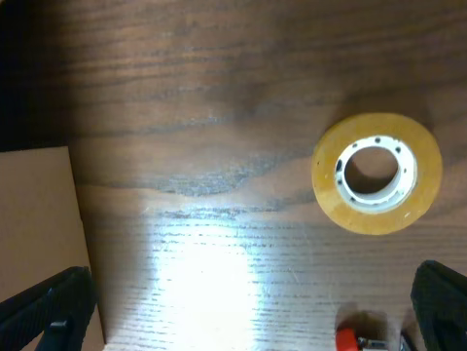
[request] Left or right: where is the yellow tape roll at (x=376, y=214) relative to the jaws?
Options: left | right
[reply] right
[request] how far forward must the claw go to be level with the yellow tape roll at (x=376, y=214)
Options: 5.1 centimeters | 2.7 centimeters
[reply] 5.1 centimeters
